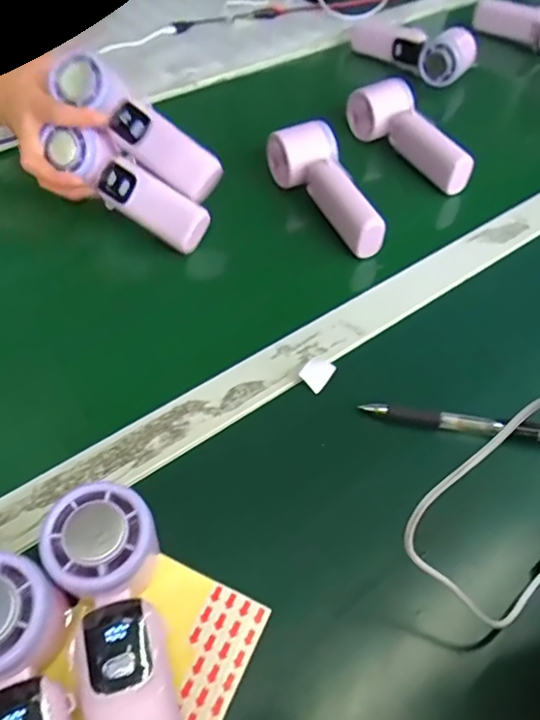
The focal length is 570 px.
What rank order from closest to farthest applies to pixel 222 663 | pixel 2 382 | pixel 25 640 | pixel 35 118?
pixel 25 640 → pixel 222 663 → pixel 35 118 → pixel 2 382

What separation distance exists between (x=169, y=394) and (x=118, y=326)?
3.65 inches

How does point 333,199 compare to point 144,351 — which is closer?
point 333,199

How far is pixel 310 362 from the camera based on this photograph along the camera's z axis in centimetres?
42.9

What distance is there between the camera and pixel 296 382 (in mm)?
416

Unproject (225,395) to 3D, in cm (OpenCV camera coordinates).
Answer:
(-3.2, 2.6, 41.2)

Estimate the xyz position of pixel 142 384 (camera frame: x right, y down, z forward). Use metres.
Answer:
(-0.140, 0.027, 0.621)

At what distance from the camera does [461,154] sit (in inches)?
21.71

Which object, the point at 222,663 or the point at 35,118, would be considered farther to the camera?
the point at 35,118

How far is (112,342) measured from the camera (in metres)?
0.619

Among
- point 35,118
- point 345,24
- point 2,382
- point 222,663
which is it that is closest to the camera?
point 222,663

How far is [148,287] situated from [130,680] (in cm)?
41.8

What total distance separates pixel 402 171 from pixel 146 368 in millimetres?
363

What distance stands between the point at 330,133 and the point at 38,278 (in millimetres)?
341

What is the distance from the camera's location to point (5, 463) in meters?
0.598

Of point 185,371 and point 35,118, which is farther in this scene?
point 185,371

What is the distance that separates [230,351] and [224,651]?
34.7 centimetres

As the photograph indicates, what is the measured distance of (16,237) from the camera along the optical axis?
2.010 feet

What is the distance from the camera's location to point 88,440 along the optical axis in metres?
0.620

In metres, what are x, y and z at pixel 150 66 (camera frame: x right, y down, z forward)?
(-0.153, -0.376, 0.724)

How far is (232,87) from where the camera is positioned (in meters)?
0.745

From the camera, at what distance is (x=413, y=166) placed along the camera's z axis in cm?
62.4

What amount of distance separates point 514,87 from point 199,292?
66.8 centimetres
